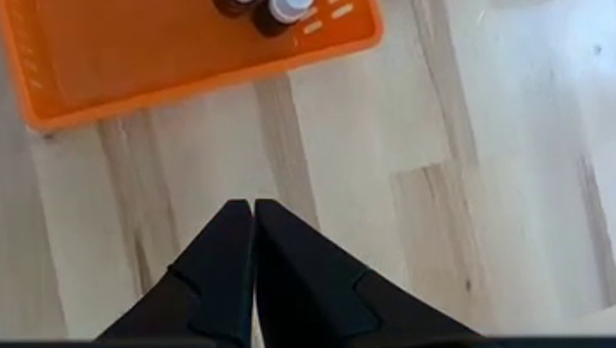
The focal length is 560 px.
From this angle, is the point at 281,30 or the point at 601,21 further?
the point at 601,21

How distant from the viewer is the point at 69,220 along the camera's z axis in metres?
0.247

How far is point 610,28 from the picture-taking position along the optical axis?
0.367 m

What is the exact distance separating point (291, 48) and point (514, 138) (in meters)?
0.142

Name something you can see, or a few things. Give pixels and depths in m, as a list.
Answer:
- orange tray (130, 0): 0.256 m

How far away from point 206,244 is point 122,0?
0.682 ft

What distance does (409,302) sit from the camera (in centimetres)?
7.1

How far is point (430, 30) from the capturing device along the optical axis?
1.052 ft

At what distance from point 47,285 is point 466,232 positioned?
220 mm

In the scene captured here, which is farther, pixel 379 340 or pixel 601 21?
pixel 601 21

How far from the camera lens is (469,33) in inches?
12.99

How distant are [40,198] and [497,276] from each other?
0.245 meters

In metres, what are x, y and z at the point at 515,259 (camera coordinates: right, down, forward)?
(0.112, 0.047, 0.337)

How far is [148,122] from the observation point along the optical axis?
0.856 feet

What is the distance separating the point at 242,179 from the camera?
27.8 centimetres

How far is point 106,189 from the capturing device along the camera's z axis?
253 mm

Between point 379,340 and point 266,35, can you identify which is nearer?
point 379,340

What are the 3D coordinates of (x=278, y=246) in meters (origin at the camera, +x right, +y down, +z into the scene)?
(-0.005, 0.011, 0.087)
